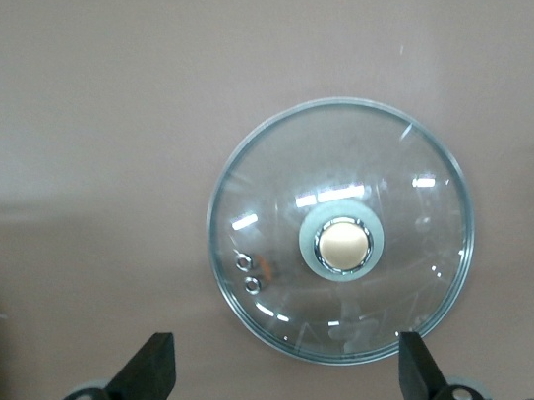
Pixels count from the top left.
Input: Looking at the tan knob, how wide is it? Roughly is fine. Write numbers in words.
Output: four centimetres
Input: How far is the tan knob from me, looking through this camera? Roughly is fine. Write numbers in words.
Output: thirty centimetres
